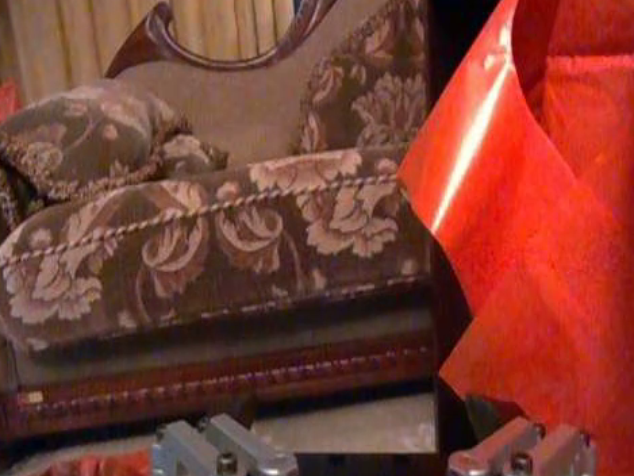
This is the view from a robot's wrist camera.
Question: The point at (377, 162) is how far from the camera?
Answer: Approximately 914 mm.

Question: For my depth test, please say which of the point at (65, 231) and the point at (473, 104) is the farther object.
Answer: The point at (65, 231).

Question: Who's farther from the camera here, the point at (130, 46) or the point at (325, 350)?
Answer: The point at (130, 46).

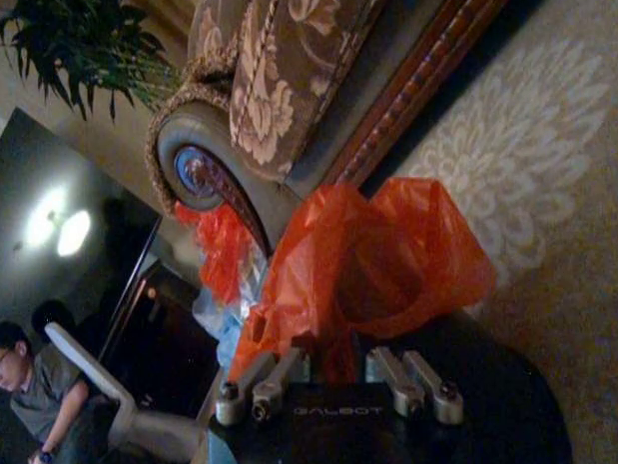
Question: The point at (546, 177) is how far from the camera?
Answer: Approximately 444 mm.

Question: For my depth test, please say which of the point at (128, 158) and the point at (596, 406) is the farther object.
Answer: The point at (128, 158).

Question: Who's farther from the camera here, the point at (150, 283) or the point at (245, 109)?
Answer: The point at (150, 283).

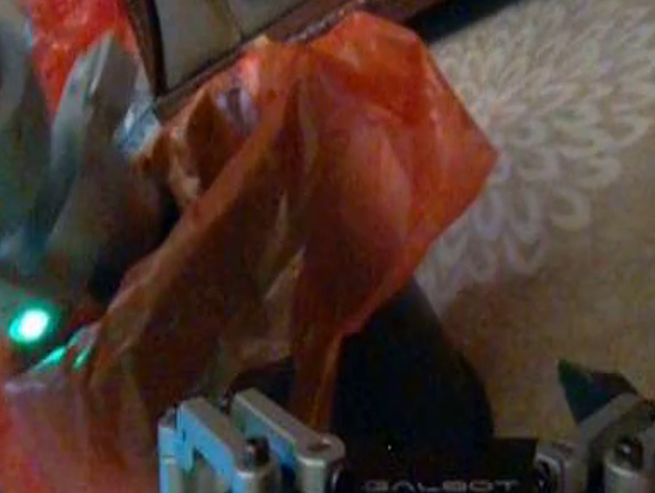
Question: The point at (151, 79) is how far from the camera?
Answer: Approximately 1080 mm.

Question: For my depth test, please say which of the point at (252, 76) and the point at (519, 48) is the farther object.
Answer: The point at (519, 48).

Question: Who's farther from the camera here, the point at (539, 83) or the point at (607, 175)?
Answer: The point at (539, 83).

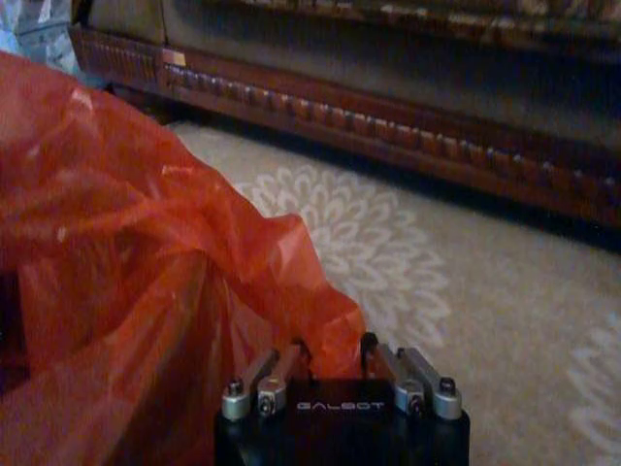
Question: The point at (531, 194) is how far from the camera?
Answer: Approximately 507 mm.

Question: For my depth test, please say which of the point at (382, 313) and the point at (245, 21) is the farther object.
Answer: The point at (245, 21).

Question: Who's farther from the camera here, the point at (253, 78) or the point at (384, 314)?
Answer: The point at (253, 78).

